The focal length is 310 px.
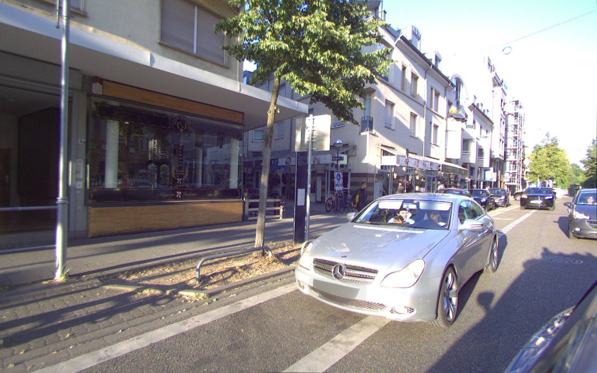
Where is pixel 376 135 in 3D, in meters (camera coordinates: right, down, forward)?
(4.75, -2.62, 17.86)

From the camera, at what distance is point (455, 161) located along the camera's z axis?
99.1ft

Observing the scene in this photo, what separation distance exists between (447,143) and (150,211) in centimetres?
2748

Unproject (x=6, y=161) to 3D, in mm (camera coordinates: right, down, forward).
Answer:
(-9748, -714, 10457)

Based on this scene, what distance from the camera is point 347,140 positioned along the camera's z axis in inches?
738

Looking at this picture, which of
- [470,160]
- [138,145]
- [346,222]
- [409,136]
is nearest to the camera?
[346,222]

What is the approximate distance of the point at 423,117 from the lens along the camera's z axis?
2334cm

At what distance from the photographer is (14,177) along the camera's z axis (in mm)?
10394

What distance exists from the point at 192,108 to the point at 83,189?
148 inches

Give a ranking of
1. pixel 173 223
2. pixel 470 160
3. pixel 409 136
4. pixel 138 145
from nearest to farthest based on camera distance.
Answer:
pixel 173 223 → pixel 138 145 → pixel 409 136 → pixel 470 160

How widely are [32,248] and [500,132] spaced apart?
173 feet

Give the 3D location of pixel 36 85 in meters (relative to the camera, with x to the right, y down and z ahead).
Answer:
(-5.40, -1.97, 6.46)

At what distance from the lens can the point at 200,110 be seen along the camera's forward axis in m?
9.31

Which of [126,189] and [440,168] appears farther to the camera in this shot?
[440,168]

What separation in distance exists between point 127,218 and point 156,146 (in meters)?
11.1

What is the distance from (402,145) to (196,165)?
13.6 metres

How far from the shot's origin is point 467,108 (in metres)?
33.3

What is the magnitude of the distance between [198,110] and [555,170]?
54.7 meters

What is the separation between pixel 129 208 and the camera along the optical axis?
7808mm

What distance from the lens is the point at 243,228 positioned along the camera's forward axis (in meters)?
9.33

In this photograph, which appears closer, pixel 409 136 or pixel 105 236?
pixel 105 236

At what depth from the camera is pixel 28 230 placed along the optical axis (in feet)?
22.5
